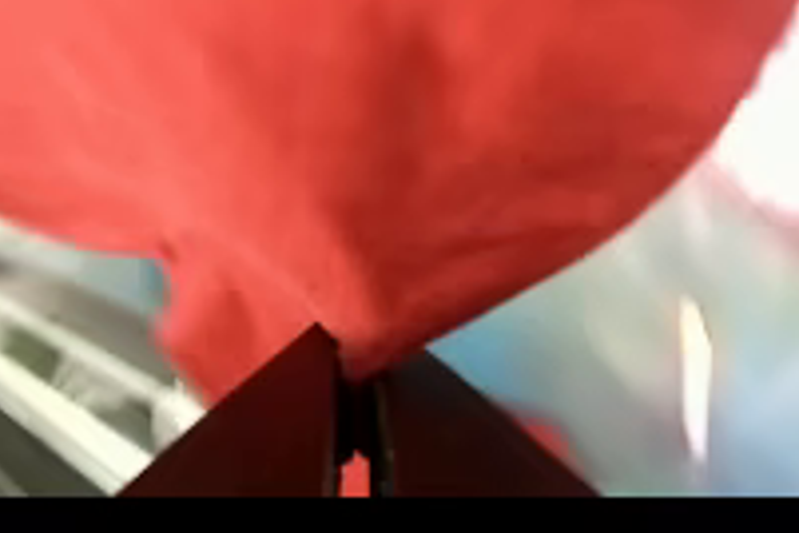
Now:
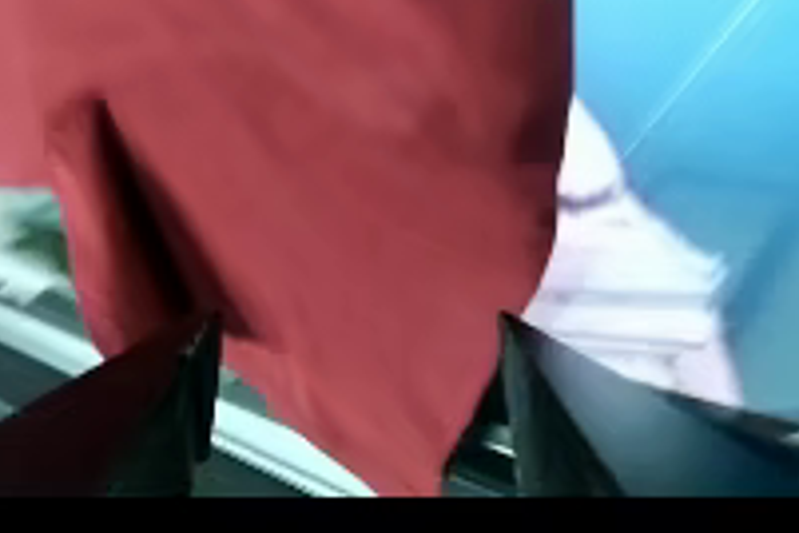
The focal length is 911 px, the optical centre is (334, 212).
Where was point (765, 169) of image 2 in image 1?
out of view
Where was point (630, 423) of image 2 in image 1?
on the gripper
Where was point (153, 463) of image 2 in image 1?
on the gripper
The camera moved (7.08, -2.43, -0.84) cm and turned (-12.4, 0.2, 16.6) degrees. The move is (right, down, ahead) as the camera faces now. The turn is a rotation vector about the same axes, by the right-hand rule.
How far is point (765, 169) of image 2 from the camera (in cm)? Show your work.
Same point in image 1: out of view, so can't triangulate
Depth ≈ 16.4 cm
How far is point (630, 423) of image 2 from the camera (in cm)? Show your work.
Same point in image 1: it moves with the camera, so can't triangulate
Depth ≈ 11.6 cm
